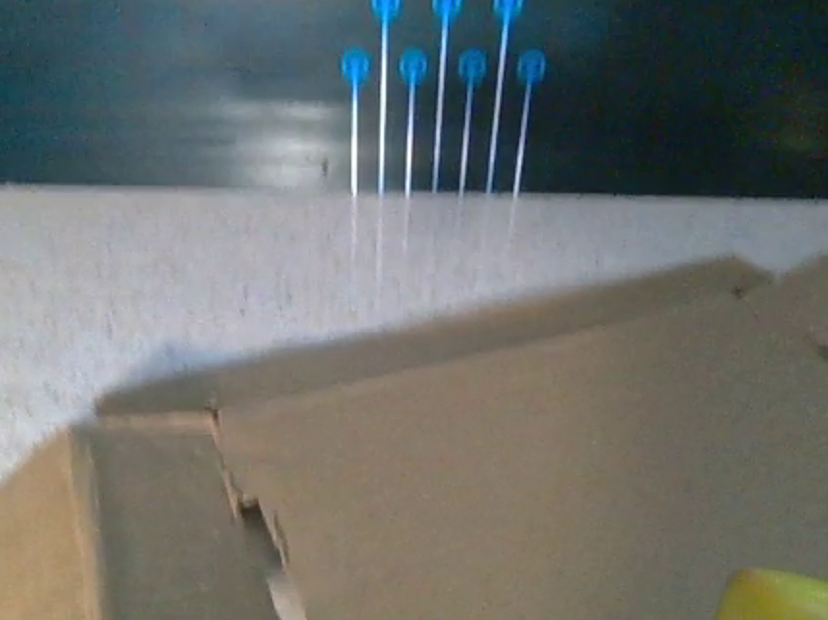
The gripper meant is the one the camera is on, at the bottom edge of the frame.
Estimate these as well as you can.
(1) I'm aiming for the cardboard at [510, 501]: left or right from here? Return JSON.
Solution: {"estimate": "right"}
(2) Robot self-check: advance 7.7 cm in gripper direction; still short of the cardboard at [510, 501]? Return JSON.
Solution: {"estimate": true}
